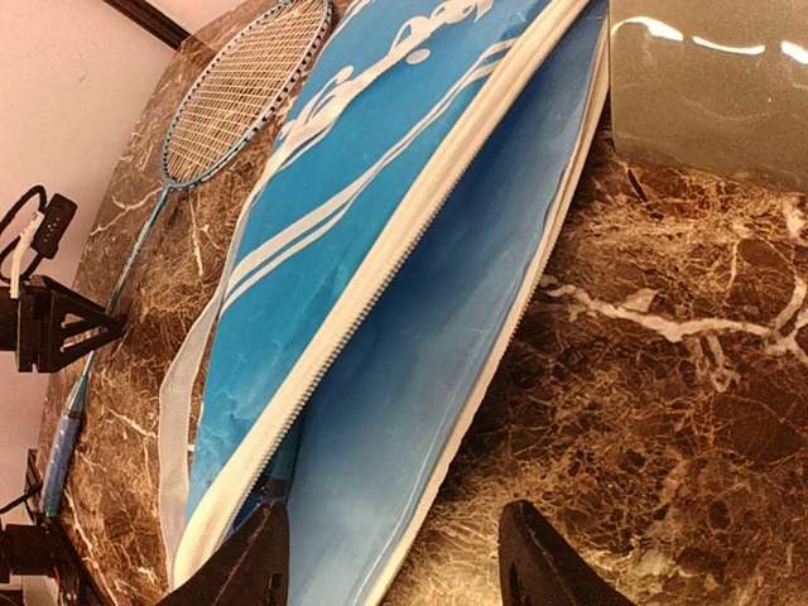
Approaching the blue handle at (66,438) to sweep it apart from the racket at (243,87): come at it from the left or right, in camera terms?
right

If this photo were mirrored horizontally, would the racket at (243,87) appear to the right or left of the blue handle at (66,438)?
left

